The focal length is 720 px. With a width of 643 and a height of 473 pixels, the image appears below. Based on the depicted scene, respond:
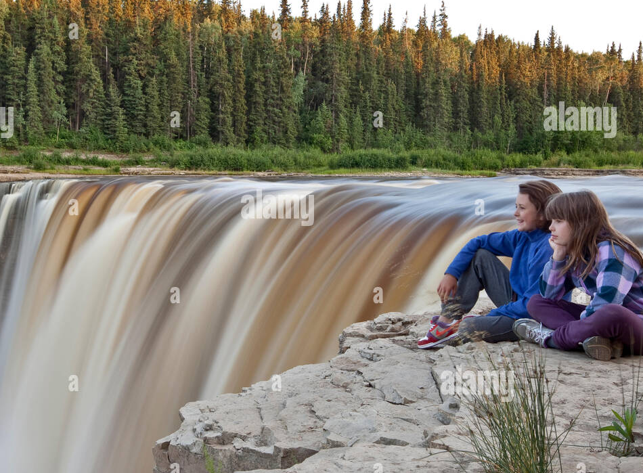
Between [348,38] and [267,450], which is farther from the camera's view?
[348,38]

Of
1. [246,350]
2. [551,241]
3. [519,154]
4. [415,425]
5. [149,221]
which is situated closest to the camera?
[415,425]

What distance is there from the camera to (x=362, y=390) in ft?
15.0

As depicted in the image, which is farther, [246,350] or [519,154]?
[519,154]

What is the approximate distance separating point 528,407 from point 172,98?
156 ft

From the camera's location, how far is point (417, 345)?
530cm

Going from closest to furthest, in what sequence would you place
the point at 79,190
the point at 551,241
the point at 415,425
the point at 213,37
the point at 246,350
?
the point at 415,425
the point at 551,241
the point at 246,350
the point at 79,190
the point at 213,37

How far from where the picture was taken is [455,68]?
6339 centimetres

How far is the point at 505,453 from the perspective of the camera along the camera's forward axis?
8.97 feet

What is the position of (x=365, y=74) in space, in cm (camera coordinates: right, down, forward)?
(337, -1263, 5643)

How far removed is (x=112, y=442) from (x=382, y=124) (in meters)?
46.9

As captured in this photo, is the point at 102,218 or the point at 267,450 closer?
the point at 267,450

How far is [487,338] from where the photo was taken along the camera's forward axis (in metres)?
4.93

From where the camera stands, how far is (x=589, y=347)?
4.45 meters

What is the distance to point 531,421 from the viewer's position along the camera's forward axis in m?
2.79

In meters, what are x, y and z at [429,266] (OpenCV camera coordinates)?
(1.23, 0.34, 8.32)

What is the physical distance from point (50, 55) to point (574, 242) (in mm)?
47062

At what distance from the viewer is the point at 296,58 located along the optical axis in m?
58.7

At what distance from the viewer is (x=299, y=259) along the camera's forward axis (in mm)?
9249

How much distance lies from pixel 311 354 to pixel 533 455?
4.90m

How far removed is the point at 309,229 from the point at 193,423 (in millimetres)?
5691

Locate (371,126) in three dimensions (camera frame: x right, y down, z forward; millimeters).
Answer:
(3657, -8004, 52983)

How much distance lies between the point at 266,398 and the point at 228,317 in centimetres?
406
